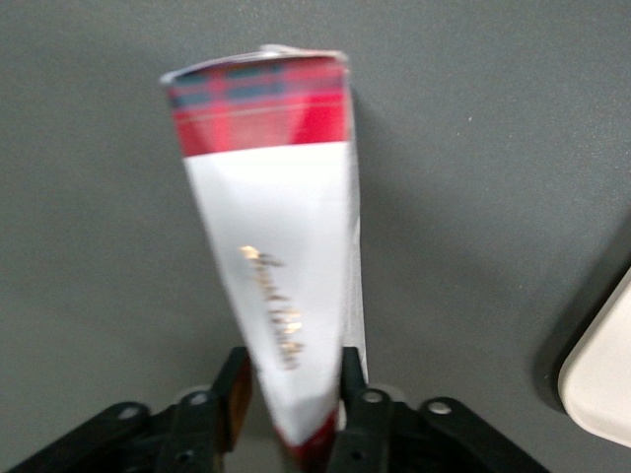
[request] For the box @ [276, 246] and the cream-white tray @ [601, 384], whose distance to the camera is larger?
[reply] the cream-white tray
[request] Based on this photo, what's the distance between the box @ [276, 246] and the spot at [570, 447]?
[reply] roughly 250 mm
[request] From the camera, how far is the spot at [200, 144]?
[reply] roughly 73 mm
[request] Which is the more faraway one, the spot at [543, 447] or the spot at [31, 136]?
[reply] the spot at [543, 447]
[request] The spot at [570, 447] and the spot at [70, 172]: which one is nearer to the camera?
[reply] the spot at [70, 172]
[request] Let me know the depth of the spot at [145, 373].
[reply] roughly 233 mm
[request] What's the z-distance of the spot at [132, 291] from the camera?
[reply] roughly 215 mm
